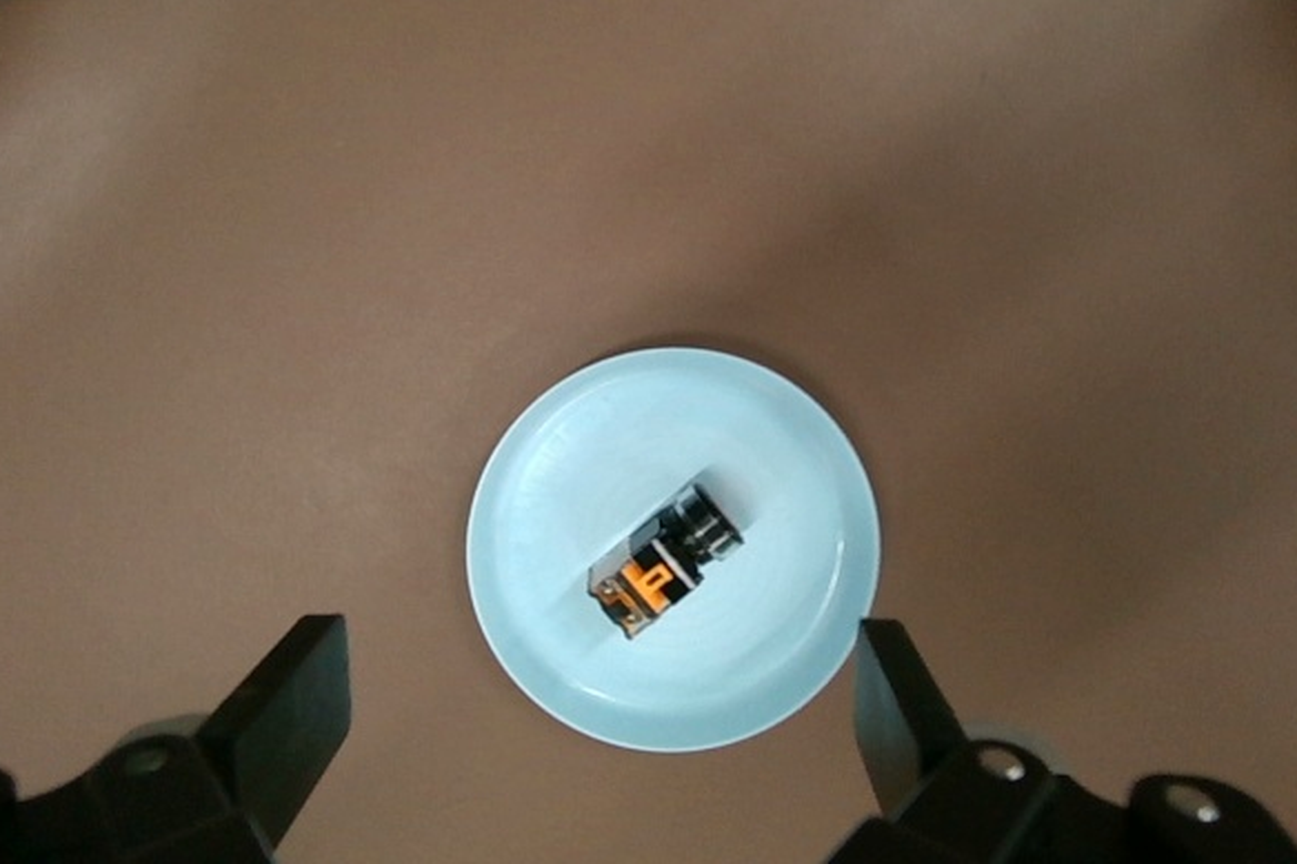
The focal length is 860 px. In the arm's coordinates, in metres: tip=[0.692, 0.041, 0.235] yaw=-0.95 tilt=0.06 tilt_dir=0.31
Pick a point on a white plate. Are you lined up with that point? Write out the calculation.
White plate: pixel (629, 429)
Going straight down, the gripper lands at: (627, 460)
Offset right in the picture ≈ 0.001 m
Offset up in the picture ≈ 0.014 m
Picture right, in the arm's axes = (cos(yaw), sin(yaw)) = (cos(-0.95), sin(-0.95)) = (0.582, -0.813)
Picture up, in the arm's axes = (-sin(yaw), cos(yaw)) = (0.813, 0.582)
Move = offset right × picture right + offset up × picture up = 0.001 × (0.582, -0.813) + 0.014 × (0.813, 0.582) = (0.012, 0.007) m
Target = tip + move = (0.692, 0.041) + (0.012, 0.007) = (0.704, 0.048) m
Length of the move = √(0.012² + 0.007²) = 0.014 m
Lined up (within 0.02 m)? 0.014 < 0.02, so yes
